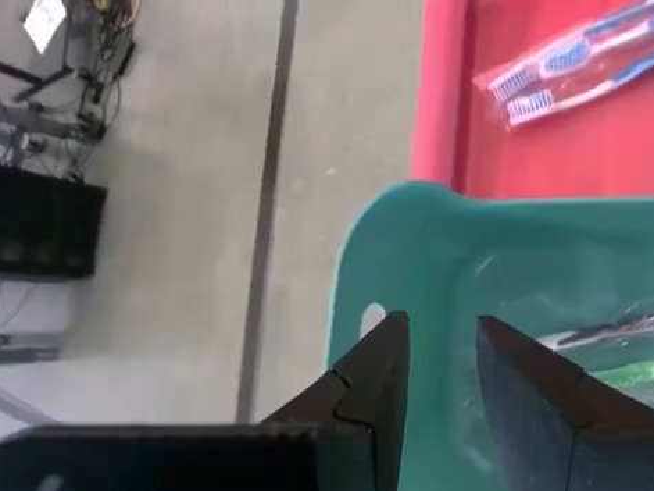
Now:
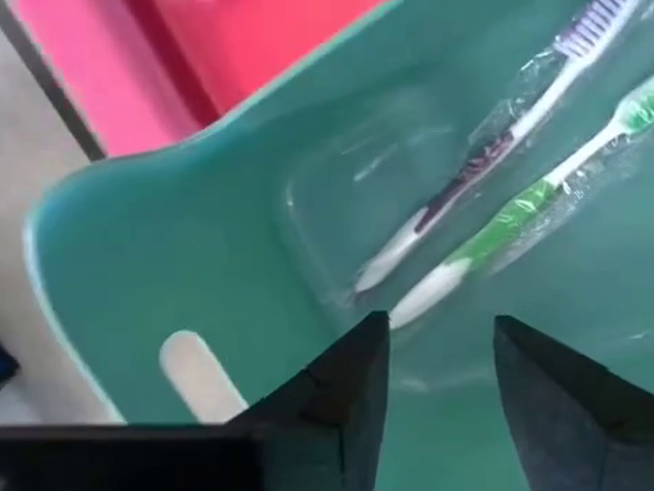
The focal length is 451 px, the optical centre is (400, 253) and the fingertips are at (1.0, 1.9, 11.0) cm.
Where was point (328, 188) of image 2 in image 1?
[510, 277]
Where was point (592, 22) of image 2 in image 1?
out of view
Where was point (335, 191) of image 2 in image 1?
[513, 282]
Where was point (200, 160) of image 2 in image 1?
[464, 213]
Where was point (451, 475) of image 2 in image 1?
out of view
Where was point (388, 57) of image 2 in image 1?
[616, 224]
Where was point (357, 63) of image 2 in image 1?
[598, 217]
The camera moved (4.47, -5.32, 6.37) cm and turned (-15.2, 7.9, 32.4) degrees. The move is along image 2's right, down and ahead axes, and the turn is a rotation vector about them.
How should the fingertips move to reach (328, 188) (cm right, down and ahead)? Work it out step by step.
Same point in image 1: (510, 277)
Lens distortion: small
With the camera's turn undone = (510, 277) rotated by (15.2, -7.9, -32.4) degrees = (414, 116)
Parallax in x = 414 − 328 = 86 px
Pixels from centre = 414 − 400 = 14 px
Depth = (focal length × move right − pixels from centre × move ahead) / parallax = (451 × 4.47 − 14 × 6.37) / 86 = (2015.97 − 89.18) / 86 = 1926.79 / 86 = 22.4 cm
Right of the camera = (x − centre x) × depth / focal length = (328 − 400) × 22.4 / 451 = -3.6 cm
Down from the camera = (y − centre y) × depth / focal length = (188 − 253) × 22.4 / 451 = -3.2 cm
From the fingertips = (right, down, depth) − fingertips = (-3.6, -3.2, 22.4) − (1.0, 1.9, 11.0) = (-4.6, -5.1, 11.4) cm
Between the fingers? no
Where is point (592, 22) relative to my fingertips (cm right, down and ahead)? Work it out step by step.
Same point in image 1: out of view, so can't triangulate
Estimated depth ≈ 16.2 cm
Right of the camera = (x − centre x) × depth / focal length = (592 − 400) × 16.2 / 451 = 6.9 cm
Down from the camera = (y − centre y) × depth / focal length = (22 − 253) × 16.2 / 451 = -8.3 cm
From the fingertips = (right, down, depth) − fingertips = (6.9, -8.3, 16.2) − (1.0, 1.9, 11.0) = (5.9, -10.2, 5.2) cm
Between the fingers? no
